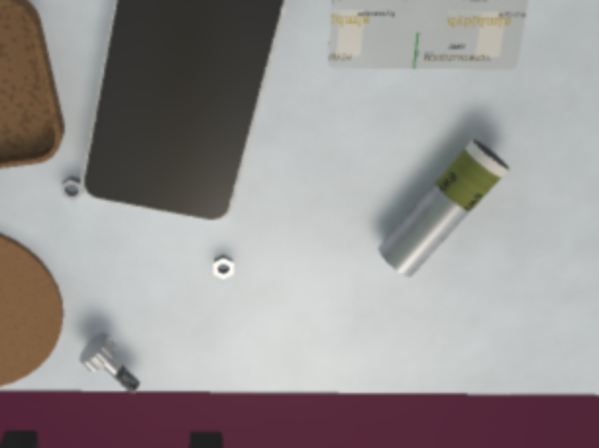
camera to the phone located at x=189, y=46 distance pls 34.8 centimetres
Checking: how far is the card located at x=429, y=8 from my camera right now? 35.9 centimetres
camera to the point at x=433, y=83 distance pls 37.8 centimetres
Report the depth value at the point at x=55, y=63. 35.3 centimetres
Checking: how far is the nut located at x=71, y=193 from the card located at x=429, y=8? 18.6 centimetres
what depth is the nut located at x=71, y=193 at 38.4 centimetres
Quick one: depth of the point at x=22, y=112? 36.0 centimetres
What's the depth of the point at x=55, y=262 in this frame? 40.5 centimetres
